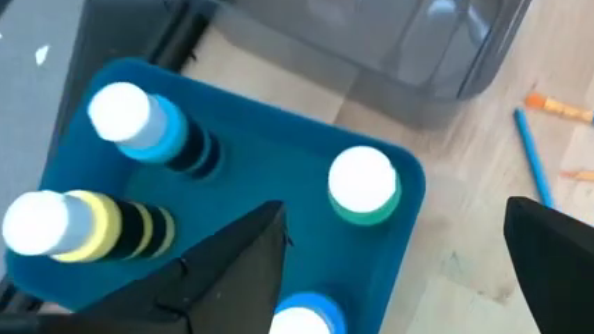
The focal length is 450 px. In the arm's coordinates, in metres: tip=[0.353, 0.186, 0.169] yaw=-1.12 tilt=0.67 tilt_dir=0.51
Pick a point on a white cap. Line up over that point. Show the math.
White cap: pixel (362, 170)
Going straight down, the gripper lands at: (384, 251)
Error right in the picture ≈ -0.009 m
Error up in the picture ≈ 0.028 m
Picture right, in the arm's axes = (cos(yaw), sin(yaw)) = (cos(-1.12), sin(-1.12)) = (0.436, -0.900)
Picture up, in the arm's axes = (-sin(yaw), cos(yaw)) = (0.900, 0.436)
Move = error right × picture right + error up × picture up = -0.009 × (0.436, -0.900) + 0.028 × (0.900, 0.436) = (0.021, 0.020) m
New position = tip + move = (0.353, 0.186) + (0.021, 0.020) = (0.374, 0.206) m
Distance to move = √(0.021² + 0.020²) = 0.029 m
Already lined up (within 0.02 m)? 0.029 ≥ 0.02, so no
